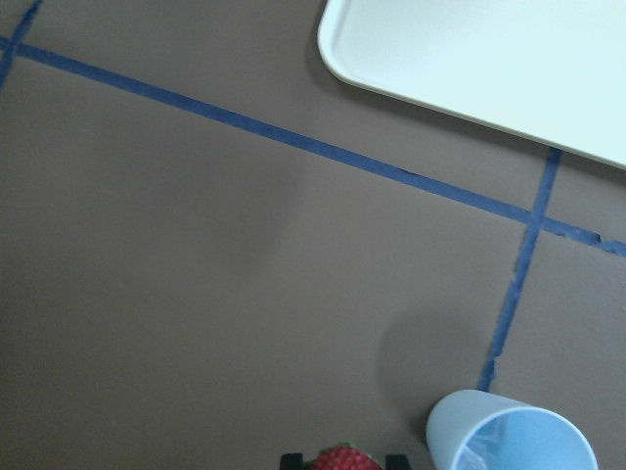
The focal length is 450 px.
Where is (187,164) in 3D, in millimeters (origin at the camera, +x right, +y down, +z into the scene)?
(-89, -51, 321)

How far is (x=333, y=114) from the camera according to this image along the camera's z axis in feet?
1.074

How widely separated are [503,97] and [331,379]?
9.33 inches

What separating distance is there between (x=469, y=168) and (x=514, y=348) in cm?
13.0

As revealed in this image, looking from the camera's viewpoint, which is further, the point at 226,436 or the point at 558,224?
the point at 558,224

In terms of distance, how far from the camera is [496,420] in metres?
0.304

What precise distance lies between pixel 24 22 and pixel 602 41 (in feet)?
1.398

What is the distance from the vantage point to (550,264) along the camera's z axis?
0.322 metres

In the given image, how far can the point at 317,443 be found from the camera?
306 mm

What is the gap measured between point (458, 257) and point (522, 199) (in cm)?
6.3

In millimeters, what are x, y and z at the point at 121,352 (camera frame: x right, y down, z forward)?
(-130, 78, 308)

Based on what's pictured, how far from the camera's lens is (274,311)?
31.4 centimetres

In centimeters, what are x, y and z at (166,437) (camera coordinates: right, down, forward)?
(-9.8, 13.3, 30.4)

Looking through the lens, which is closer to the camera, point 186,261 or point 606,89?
point 186,261

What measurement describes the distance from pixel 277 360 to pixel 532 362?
6.97 inches

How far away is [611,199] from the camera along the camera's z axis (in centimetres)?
32.8

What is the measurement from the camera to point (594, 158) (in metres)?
0.326

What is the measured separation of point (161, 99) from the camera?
1.065 feet

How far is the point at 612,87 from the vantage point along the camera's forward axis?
0.336 m

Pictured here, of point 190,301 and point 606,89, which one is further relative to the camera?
point 606,89

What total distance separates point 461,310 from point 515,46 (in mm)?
199
